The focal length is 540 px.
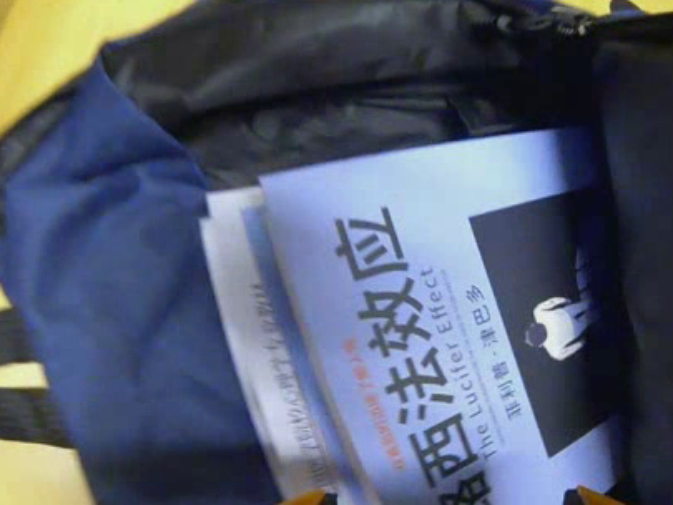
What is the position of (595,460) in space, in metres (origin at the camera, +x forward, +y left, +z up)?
(0.174, -0.099, -0.094)

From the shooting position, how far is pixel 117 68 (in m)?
0.182

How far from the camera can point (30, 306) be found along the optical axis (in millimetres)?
179

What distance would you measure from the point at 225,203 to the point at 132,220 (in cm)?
4.3

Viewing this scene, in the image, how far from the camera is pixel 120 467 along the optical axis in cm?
18.0

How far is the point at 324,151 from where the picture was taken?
21.9 cm

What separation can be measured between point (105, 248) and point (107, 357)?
0.046 meters

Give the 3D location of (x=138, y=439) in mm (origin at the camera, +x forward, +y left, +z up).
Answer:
(183, 80, -78)

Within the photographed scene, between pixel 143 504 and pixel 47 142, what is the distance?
16.5 centimetres

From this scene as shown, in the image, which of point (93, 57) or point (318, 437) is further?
point (93, 57)

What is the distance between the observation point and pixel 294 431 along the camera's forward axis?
17.8 centimetres

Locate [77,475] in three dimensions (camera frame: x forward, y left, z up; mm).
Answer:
(184, 115, -100)

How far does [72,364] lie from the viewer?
181mm

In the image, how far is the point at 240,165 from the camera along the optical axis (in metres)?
0.211

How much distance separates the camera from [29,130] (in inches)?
7.42

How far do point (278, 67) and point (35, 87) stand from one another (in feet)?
0.450

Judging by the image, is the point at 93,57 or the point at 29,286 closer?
the point at 29,286

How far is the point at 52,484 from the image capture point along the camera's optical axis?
0.180 meters

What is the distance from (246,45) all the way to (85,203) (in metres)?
0.089
